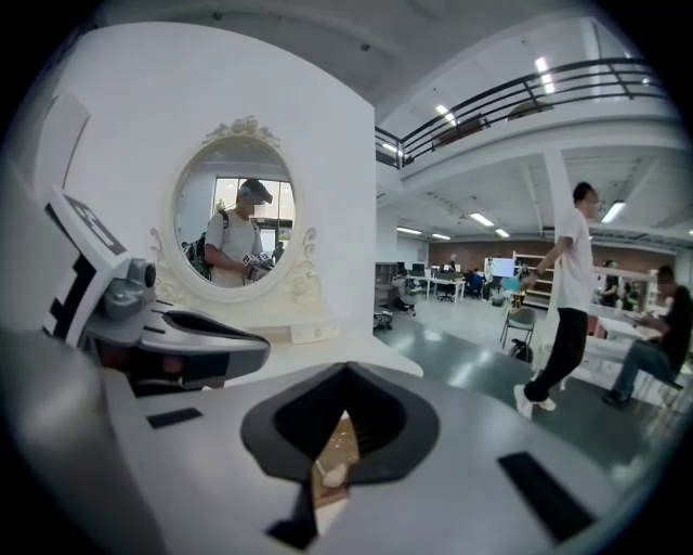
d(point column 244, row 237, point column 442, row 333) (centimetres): 302.6
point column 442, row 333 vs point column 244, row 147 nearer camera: point column 244, row 147
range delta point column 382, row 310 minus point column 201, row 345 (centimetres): 340.4
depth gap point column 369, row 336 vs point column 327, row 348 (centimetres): 9.3
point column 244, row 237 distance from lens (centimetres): 55.3
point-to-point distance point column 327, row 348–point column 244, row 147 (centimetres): 81.4
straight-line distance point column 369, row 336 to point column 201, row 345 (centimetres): 58.4
